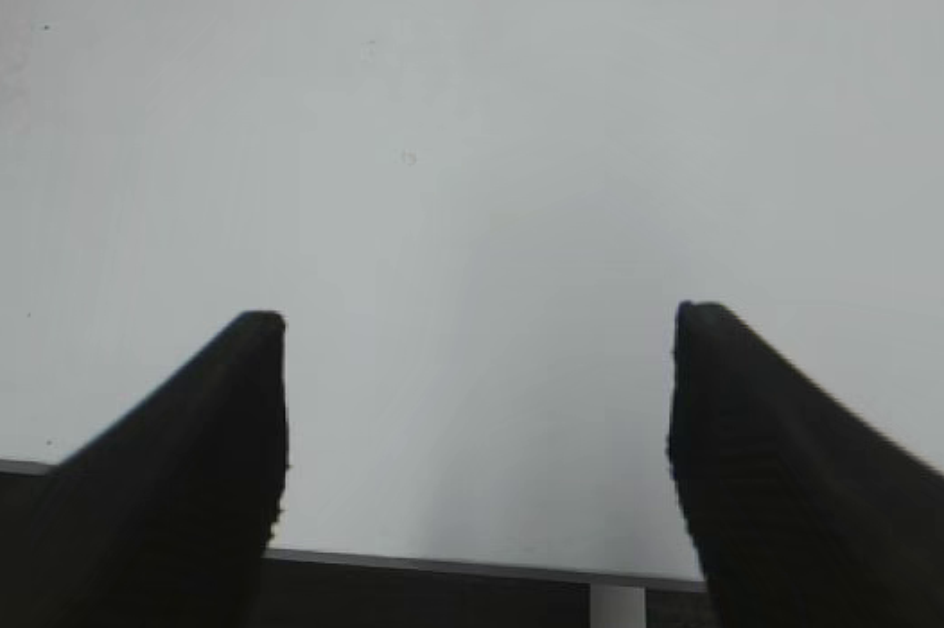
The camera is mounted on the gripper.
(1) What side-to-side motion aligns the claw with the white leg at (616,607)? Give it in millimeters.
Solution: 52 mm right
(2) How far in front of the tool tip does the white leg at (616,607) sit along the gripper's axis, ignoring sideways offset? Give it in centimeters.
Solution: about 14.1 cm
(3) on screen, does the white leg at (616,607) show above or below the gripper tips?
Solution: below
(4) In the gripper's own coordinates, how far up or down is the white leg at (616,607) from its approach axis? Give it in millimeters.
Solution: 212 mm down
